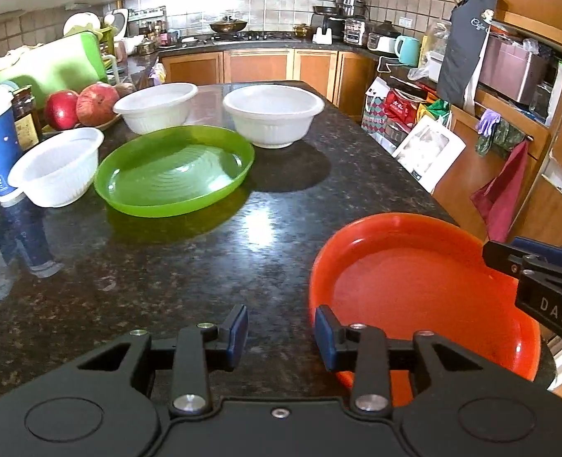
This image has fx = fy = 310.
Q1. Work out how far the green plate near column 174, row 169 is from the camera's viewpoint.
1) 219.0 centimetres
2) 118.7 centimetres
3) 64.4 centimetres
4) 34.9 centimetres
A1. 4

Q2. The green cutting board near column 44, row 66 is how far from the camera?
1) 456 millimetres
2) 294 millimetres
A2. 1

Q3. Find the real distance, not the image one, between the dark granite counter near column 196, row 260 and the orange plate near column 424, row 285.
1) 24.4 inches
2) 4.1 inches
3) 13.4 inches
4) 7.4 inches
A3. 4

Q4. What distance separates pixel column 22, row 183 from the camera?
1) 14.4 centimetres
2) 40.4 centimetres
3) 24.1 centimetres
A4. 3

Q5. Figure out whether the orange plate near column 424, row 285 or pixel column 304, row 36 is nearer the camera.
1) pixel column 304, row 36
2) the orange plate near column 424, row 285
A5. 2

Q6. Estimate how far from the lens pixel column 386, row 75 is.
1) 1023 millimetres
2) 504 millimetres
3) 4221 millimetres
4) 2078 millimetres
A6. 4

